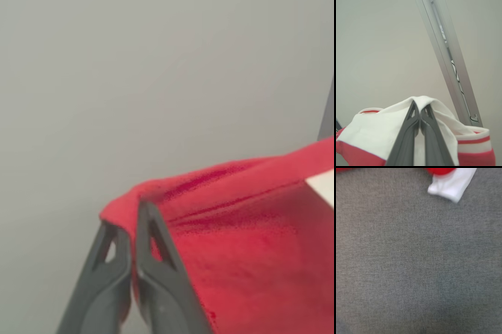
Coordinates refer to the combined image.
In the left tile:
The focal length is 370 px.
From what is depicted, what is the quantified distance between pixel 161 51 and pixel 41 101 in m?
0.116

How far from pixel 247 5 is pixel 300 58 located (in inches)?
3.56

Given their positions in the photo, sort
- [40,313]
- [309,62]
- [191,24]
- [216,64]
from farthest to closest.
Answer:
[40,313] > [309,62] > [216,64] > [191,24]

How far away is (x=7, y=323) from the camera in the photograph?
44.9cm

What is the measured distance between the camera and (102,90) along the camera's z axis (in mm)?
334

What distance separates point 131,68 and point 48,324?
349 mm

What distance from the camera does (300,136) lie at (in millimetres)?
456

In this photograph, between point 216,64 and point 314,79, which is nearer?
point 216,64

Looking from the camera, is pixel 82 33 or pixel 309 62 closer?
pixel 82 33

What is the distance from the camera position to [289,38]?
0.376m

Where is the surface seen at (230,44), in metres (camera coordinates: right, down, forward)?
(0.060, -0.116, 0.357)

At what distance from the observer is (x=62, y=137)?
345 millimetres

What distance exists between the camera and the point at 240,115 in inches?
15.97

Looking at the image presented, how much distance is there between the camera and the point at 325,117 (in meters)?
0.460

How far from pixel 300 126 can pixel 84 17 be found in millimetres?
280

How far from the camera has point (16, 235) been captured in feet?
1.263

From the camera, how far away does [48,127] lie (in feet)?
1.095

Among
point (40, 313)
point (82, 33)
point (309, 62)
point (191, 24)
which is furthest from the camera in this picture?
point (40, 313)

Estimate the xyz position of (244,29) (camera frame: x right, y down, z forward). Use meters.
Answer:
(0.072, -0.129, 0.353)

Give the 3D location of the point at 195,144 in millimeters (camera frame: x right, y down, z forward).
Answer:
(30, -23, 405)

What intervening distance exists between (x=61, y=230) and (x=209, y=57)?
0.239m

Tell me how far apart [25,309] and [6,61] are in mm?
309

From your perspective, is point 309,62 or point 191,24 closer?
point 191,24
